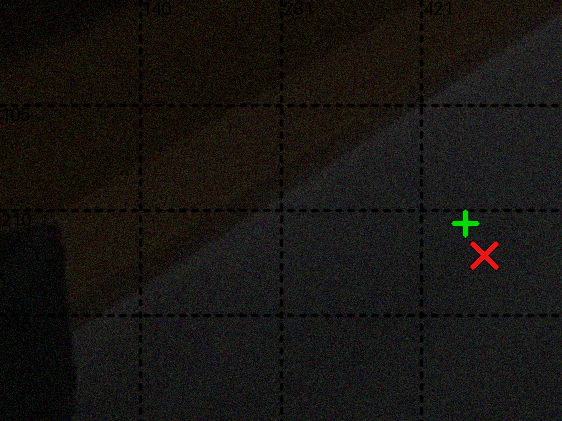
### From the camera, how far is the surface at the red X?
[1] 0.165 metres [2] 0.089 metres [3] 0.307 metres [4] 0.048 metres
1

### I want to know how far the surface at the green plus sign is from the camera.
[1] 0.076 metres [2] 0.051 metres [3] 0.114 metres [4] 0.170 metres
4

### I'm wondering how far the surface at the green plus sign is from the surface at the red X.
0.009 metres

